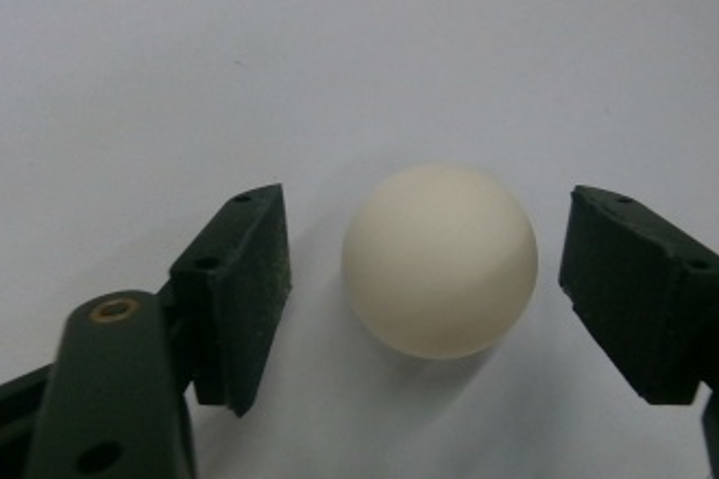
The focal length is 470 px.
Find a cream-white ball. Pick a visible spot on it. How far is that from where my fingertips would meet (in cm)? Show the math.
Where the fingertips would meet: at (416, 240), depth ~ 10.8 cm
Cream-white ball: at (439, 262), depth ~ 8.4 cm
Forward = object depth - fingertip depth = 8.4 - 10.8 = -2.4 cm
Right of the fingertips ~ 0.3 cm
Down from the fingertips ~ 0.5 cm
Straight-line distance = sqrt(forward**2 + right**2 + down**2) = sqrt((-2.4)**2 + 0.3**2 + 0.5**2) = 2.5 cm
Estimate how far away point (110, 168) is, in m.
0.114
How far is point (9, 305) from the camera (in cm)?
10.0
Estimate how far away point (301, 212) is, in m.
0.119
